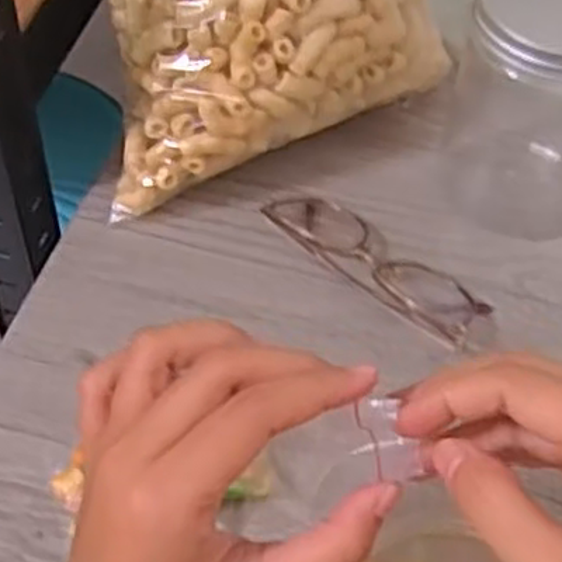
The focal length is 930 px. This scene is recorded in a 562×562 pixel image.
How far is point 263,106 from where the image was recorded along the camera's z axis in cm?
49.5

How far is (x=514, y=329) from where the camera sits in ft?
1.595

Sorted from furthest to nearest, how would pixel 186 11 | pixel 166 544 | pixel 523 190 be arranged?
1. pixel 523 190
2. pixel 186 11
3. pixel 166 544

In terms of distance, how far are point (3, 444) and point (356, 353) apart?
17.4 centimetres

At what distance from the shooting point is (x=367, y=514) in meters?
0.271

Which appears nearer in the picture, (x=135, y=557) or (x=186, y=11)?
(x=135, y=557)

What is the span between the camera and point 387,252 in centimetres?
52.3

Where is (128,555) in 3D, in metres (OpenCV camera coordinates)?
(-0.041, 0.074, 0.260)

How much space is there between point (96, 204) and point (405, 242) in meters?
0.179

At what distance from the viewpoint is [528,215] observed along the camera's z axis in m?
0.537

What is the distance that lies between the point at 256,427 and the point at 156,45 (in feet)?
0.944

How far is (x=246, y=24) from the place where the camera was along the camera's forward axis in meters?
0.476

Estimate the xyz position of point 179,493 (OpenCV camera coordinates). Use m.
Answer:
(-0.027, 0.056, 0.253)

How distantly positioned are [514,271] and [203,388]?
28.9 centimetres

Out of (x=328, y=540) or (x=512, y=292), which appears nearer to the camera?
(x=328, y=540)

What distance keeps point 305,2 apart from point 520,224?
7.02 inches

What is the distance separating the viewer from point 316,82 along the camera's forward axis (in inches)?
19.70

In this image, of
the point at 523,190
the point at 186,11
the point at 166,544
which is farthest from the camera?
the point at 523,190

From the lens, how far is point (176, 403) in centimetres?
27.2

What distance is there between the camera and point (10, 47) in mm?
470

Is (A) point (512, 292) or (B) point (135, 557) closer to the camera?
(B) point (135, 557)

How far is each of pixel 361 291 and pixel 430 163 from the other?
11.5 centimetres

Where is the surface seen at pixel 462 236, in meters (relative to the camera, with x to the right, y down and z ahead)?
(0.104, -0.026, 0.530)
